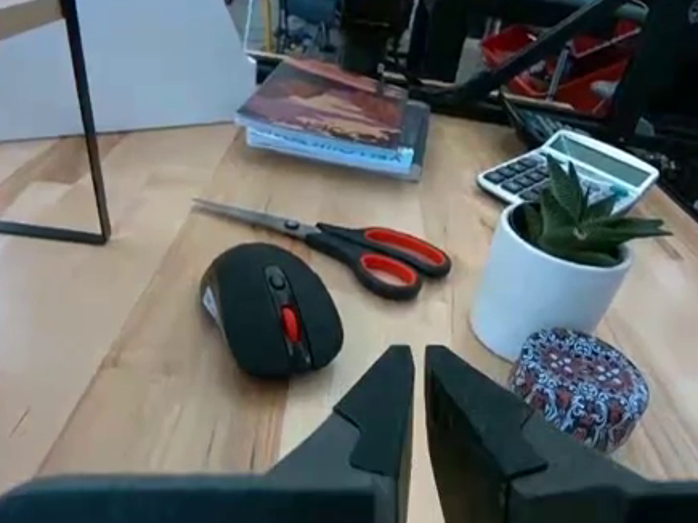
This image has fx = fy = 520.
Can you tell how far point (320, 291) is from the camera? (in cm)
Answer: 28.4cm
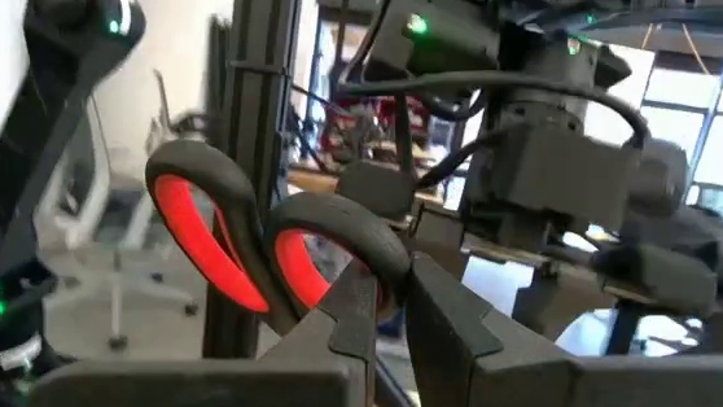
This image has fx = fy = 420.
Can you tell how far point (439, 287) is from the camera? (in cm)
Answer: 8.4cm
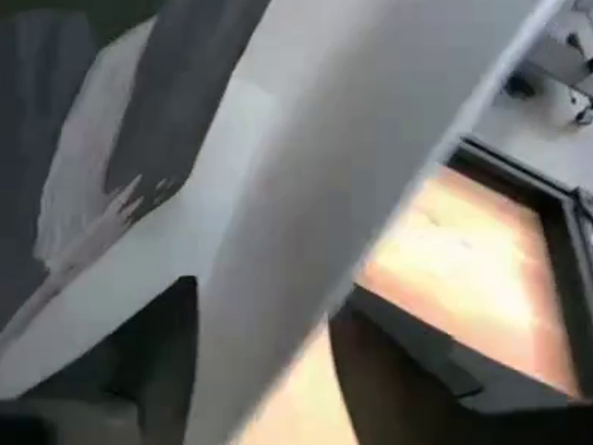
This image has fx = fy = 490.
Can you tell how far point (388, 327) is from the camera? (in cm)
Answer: 8.2cm
